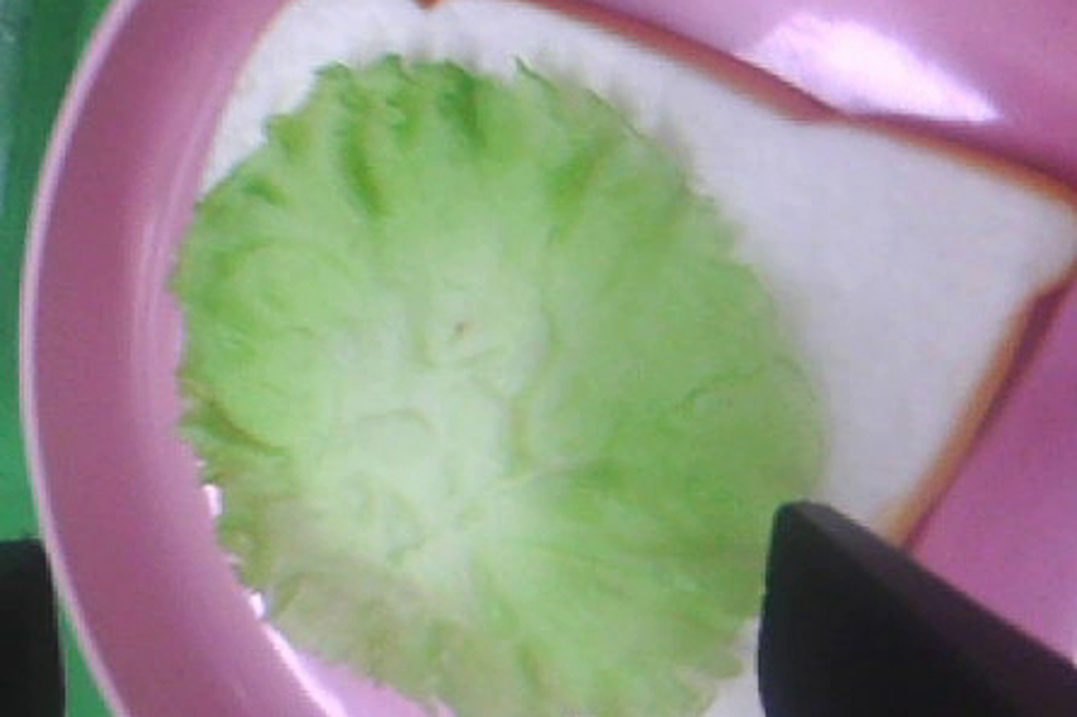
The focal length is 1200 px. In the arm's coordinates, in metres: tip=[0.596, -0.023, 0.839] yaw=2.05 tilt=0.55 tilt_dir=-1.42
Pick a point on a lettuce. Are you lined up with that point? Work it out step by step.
Lettuce: at (501, 418)
Going straight down, the gripper lands at: (611, 429)
Offset right in the image ≈ -0.018 m
Offset up in the image ≈ -0.002 m
Image right, in the arm's axes = (cos(yaw), sin(yaw)) = (cos(2.05), sin(2.05)) = (-0.461, 0.887)
Image up, in the arm's axes = (-sin(yaw), cos(yaw)) = (-0.887, -0.461)
Move = offset right · image right + offset up · image up = -0.018 · (-0.461, 0.887) + (-0.002) · (-0.887, -0.461) = (0.010, -0.015) m
New position = tip + move = (0.596, -0.023) + (0.010, -0.015) = (0.606, -0.038) m
Distance to move = √(0.010² + (-0.015)²) = 0.018 m
Lined up (within 0.02 m)? 0.018 < 0.02, so yes
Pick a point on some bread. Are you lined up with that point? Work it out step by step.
Bread: at (904, 249)
Going straight down, the gripper lands at: (611, 429)
Offset right in the image ≈ 0.038 m
Offset up in the image ≈ 0.029 m
Image right, in the arm's axes = (cos(yaw), sin(yaw)) = (cos(2.05), sin(2.05)) = (-0.461, 0.887)
Image up, in the arm's axes = (-sin(yaw), cos(yaw)) = (-0.887, -0.461)
Move = offset right · image right + offset up · image up = 0.038 · (-0.461, 0.887) + 0.029 · (-0.887, -0.461) = (-0.043, 0.020) m
New position = tip + move = (0.596, -0.023) + (-0.043, 0.020) = (0.553, -0.003) m
Distance to move = √((-0.043)² + 0.020²) = 0.047 m
Lined up (within 0.02 m)? 0.047 ≥ 0.02, so no
